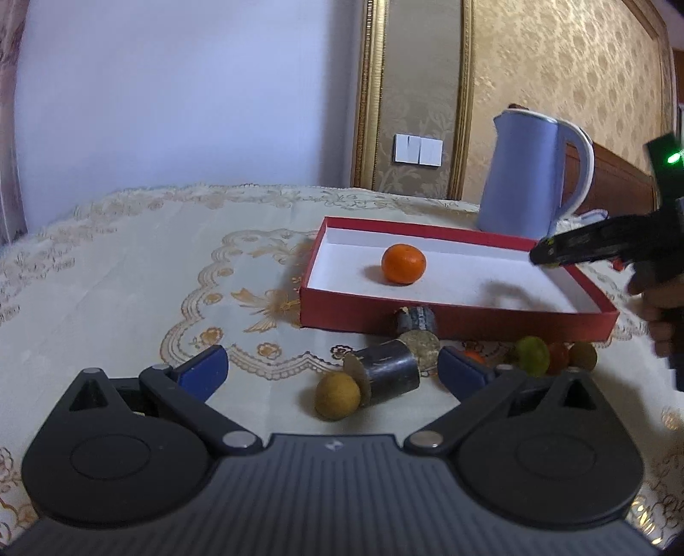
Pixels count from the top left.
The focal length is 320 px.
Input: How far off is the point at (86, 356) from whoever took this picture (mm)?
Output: 178 millimetres
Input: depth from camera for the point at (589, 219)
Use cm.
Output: 108.9 centimetres
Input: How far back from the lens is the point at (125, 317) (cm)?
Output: 22.9 centimetres
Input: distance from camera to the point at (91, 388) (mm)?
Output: 72 millimetres
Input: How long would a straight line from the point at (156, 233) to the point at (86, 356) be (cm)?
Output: 26.3 centimetres
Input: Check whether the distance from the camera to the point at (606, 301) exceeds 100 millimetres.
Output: yes
